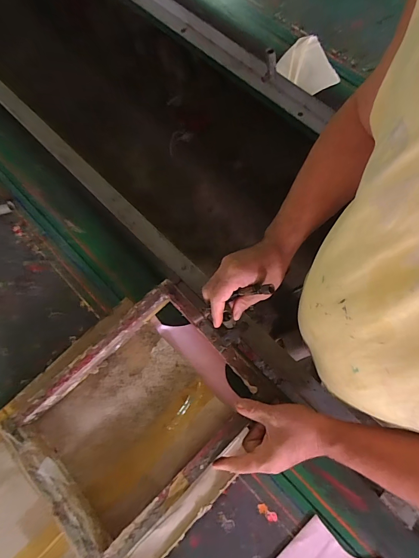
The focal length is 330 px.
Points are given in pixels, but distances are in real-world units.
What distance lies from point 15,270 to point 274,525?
0.638 metres

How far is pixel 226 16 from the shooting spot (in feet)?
2.582

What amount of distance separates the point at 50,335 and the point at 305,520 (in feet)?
1.706

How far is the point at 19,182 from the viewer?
79.5 centimetres

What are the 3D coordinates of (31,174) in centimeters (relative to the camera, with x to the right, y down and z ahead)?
(-35.4, -22.2, 79.8)

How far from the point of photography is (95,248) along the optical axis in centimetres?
69.5

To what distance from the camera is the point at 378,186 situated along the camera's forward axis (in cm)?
25.9

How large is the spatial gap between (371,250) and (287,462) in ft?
1.024

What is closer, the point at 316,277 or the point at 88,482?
the point at 316,277

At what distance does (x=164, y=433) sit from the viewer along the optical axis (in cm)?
53.7

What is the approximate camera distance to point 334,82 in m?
0.669

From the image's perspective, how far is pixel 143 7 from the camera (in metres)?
0.929

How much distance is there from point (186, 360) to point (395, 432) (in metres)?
0.336

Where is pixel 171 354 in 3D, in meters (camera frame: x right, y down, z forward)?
(-0.049, 0.129, 0.571)

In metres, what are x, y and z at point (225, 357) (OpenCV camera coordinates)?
(0.037, 0.123, 0.512)

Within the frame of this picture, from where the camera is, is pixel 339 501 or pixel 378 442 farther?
pixel 339 501

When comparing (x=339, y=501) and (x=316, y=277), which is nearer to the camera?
(x=316, y=277)

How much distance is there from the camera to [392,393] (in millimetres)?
299

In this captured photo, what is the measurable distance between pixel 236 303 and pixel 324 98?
50.8 cm

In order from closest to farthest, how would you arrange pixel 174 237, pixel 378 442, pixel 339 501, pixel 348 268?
pixel 348 268, pixel 378 442, pixel 339 501, pixel 174 237

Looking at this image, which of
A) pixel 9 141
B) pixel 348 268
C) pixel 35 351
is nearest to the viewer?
pixel 348 268

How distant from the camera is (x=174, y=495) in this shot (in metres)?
0.468

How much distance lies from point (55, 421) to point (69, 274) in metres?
0.256
